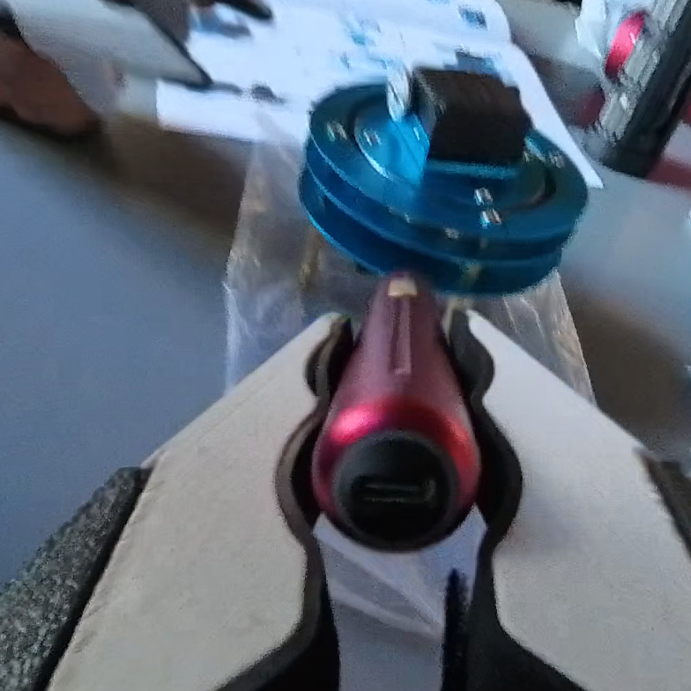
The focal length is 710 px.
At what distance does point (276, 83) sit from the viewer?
474mm

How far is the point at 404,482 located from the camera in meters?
0.090

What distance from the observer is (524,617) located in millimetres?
69

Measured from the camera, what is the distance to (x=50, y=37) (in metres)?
0.257

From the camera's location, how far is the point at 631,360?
1.109ft

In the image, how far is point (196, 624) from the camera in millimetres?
72

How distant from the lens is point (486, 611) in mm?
71

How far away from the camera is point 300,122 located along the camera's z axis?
0.443 meters

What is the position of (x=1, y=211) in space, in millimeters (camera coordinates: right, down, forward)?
(-146, -55, 329)

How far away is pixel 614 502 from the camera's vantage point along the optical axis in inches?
3.27
